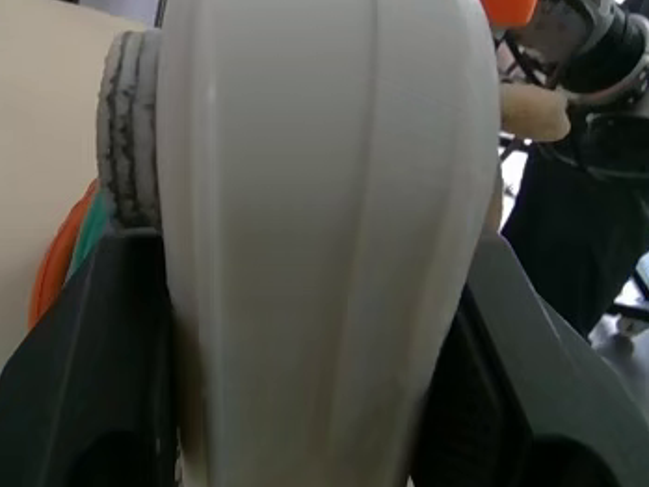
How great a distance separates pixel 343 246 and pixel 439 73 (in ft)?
0.052

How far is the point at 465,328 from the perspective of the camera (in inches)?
2.64

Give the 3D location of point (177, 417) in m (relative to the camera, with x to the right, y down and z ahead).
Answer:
(-0.015, 0.017, 0.074)

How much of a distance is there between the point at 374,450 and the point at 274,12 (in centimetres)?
4.3

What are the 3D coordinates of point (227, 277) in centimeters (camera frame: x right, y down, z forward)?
(-0.8, 0.3, 6.1)

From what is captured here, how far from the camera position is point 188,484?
0.082 m

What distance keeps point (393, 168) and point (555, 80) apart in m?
0.389

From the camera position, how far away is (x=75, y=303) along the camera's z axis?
2.62 inches

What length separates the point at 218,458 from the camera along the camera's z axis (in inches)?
2.88

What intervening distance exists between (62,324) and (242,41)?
3.0cm

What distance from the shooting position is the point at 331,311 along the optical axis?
6.3 centimetres

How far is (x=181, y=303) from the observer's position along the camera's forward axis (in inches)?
2.57

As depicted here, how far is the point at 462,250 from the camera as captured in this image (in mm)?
63

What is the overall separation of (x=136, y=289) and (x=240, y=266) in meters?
0.013

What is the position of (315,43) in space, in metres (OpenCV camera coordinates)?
(-0.001, -0.016, 0.058)

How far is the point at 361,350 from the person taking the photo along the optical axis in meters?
0.066

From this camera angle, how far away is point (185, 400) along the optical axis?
0.235ft
